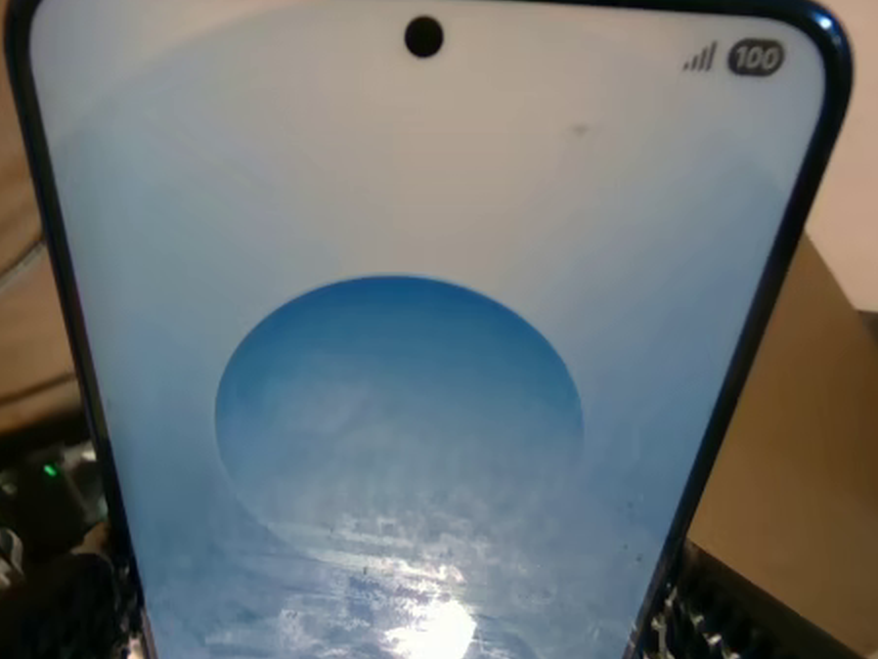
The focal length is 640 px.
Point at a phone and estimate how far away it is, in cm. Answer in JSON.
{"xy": [425, 208], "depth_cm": 6.3}
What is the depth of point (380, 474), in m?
0.079
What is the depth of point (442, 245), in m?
0.064
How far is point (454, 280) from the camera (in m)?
0.066
